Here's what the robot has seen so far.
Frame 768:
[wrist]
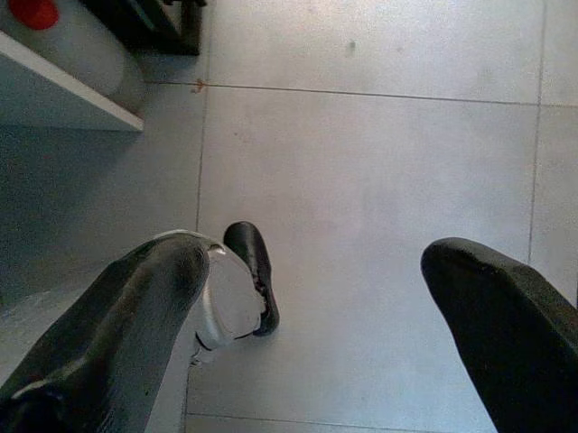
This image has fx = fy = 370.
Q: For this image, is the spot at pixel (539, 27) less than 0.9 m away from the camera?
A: yes
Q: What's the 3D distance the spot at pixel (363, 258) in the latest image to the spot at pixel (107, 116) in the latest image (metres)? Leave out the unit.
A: 0.473
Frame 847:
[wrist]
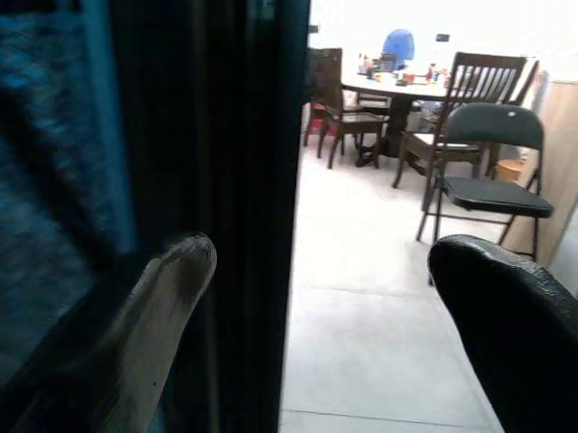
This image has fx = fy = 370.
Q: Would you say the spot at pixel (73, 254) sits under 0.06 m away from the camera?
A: no
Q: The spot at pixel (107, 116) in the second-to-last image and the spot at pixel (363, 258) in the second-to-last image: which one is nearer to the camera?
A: spot at pixel (107, 116) in the second-to-last image
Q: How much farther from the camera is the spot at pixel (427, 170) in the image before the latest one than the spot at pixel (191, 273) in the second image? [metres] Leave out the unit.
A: 0.543
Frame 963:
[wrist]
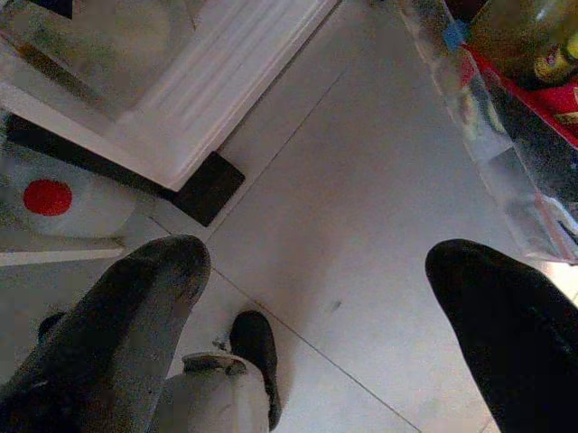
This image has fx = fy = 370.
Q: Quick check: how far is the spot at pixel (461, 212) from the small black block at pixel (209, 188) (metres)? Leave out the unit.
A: 0.476
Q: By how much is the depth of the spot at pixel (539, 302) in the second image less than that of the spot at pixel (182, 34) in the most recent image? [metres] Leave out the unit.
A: 0.507
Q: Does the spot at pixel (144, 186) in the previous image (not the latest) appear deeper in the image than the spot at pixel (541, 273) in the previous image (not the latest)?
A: yes
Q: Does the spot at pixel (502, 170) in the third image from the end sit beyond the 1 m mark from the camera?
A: no
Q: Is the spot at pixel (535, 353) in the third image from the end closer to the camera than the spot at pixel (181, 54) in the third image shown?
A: yes
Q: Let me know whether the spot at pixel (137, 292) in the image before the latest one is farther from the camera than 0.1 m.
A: no
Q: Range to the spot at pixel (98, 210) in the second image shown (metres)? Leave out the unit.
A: 0.146
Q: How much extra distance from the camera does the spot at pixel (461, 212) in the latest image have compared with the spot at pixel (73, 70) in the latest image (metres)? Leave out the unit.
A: 0.223
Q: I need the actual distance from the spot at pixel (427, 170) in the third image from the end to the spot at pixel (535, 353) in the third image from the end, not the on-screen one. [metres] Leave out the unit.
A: 0.611
